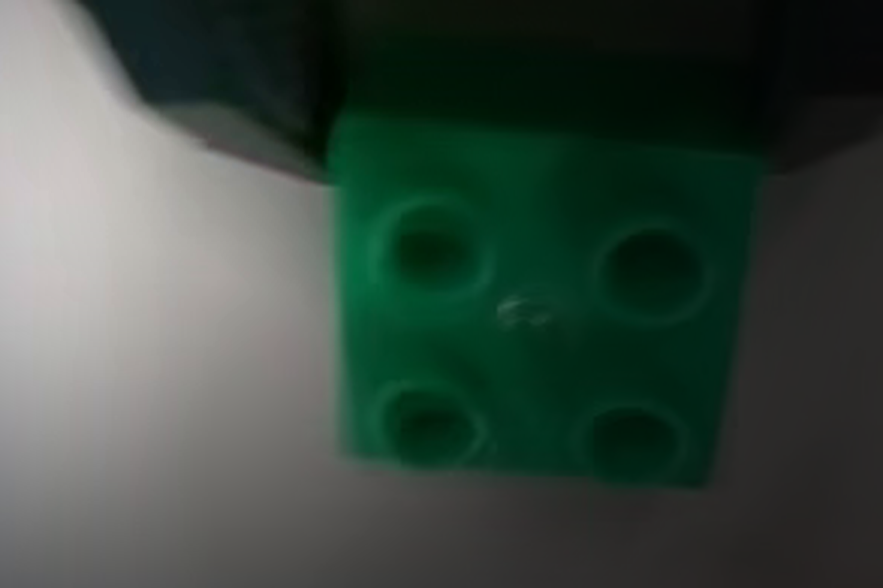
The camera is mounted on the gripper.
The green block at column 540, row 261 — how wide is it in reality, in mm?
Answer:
30 millimetres.
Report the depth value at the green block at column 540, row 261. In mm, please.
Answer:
86 millimetres.
